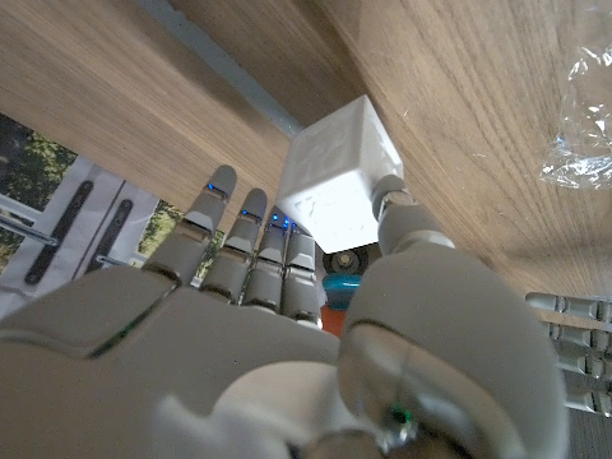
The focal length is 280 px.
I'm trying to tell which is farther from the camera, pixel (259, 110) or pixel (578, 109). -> pixel (259, 110)
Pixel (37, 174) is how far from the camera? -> approx. 31.9 cm
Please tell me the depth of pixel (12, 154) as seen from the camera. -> approx. 30.7 cm
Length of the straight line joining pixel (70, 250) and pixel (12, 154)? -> approx. 11.0 cm
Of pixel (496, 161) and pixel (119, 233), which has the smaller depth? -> pixel (496, 161)
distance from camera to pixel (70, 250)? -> approx. 32.4 cm
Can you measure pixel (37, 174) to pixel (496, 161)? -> approx. 45.8 cm
